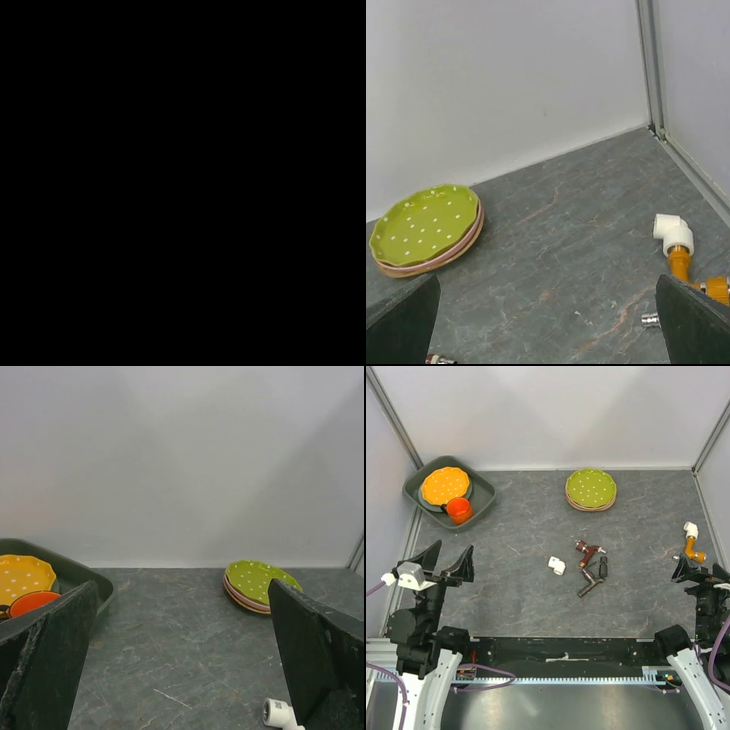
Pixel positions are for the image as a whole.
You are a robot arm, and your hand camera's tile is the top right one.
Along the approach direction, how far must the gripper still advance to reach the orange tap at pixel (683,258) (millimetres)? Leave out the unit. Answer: 197
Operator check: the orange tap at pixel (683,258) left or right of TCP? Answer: right
